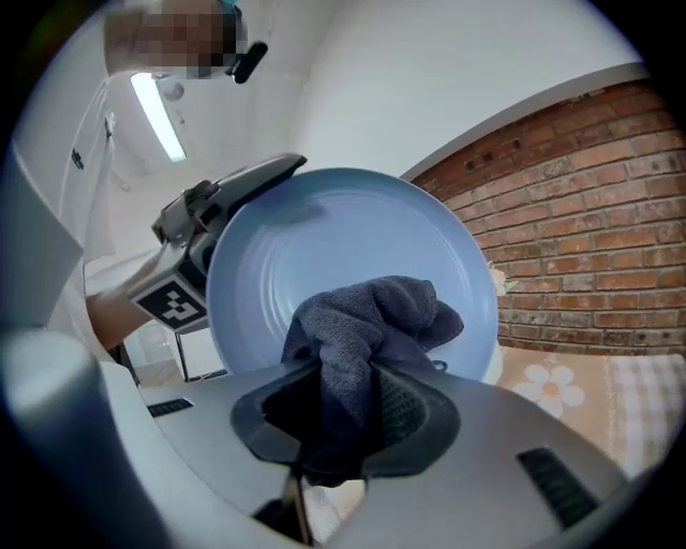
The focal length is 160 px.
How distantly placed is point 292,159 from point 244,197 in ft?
0.178

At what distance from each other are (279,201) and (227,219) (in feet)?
0.172

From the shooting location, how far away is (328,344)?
0.292 ft

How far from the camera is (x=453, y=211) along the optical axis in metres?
0.631

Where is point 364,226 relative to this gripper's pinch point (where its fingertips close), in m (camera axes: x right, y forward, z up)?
(0.031, 0.071, 0.106)

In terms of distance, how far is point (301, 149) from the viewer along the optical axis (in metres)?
1.733

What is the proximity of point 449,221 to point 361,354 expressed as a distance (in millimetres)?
186

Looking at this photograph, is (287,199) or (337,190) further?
(337,190)

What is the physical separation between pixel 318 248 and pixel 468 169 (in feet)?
2.519

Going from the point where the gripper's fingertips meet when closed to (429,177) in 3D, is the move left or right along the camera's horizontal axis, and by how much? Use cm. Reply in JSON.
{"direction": "right", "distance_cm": 43.2}

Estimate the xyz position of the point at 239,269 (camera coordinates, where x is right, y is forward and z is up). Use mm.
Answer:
(-89, 124, 3)

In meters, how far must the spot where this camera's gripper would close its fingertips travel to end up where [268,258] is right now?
0.097

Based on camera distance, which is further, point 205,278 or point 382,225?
point 382,225

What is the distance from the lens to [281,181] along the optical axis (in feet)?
0.426

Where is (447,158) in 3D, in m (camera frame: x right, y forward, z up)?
(0.469, 0.567, 0.524)

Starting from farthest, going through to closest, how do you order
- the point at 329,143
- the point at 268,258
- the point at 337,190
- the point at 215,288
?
the point at 329,143
the point at 337,190
the point at 268,258
the point at 215,288

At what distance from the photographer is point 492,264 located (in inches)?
20.61

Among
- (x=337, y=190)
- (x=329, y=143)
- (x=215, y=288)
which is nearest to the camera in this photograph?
(x=215, y=288)

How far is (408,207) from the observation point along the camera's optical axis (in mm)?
185

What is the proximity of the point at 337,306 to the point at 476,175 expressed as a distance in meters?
0.792

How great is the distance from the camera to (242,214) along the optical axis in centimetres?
12.2

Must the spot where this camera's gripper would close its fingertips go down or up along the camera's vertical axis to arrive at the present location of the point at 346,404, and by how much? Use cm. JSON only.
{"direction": "down", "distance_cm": 2.0}

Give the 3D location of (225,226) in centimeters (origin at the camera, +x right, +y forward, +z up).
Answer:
(-11.3, 13.2, 4.5)

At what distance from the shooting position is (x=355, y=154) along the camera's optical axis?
895 mm

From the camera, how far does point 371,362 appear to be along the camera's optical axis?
90mm

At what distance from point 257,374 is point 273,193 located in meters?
0.148

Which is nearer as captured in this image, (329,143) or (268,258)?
(268,258)
